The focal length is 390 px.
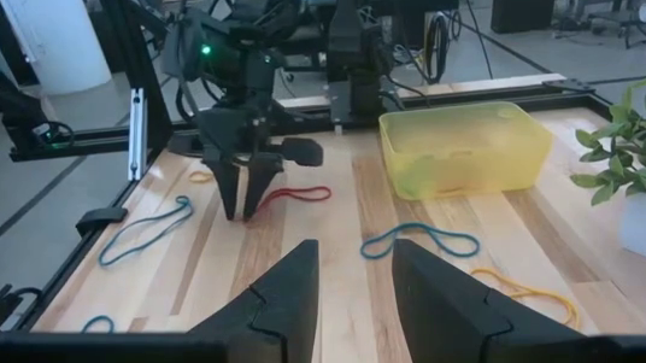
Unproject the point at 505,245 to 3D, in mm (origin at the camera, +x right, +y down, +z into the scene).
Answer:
(184, 65, 394)

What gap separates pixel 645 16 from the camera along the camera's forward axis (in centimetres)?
362.1

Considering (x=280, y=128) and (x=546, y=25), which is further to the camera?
(x=546, y=25)

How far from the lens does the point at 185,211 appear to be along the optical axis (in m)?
0.504

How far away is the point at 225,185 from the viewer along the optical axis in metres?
0.470

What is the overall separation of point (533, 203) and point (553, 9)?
459.2 centimetres

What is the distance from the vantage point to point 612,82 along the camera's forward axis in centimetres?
289.1

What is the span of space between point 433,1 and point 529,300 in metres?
0.991

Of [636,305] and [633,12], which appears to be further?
[633,12]

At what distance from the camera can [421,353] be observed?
0.084m

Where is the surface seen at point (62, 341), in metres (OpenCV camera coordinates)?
(-0.024, 0.015, 0.035)

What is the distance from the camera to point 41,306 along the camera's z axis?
0.382 metres

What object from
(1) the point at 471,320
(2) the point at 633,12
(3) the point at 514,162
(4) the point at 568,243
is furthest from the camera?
(2) the point at 633,12

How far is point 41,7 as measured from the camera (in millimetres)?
3368

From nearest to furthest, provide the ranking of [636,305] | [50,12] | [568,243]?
[636,305] → [568,243] → [50,12]

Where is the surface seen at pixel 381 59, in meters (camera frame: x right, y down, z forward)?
(0.092, -0.191, 0.619)

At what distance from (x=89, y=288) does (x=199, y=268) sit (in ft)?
0.370

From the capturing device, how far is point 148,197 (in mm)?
546

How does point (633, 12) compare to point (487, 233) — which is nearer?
point (487, 233)

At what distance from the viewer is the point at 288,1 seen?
1.517 feet

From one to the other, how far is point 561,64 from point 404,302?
393.1cm

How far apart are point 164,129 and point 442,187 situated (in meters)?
0.476

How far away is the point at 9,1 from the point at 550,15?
5093 millimetres
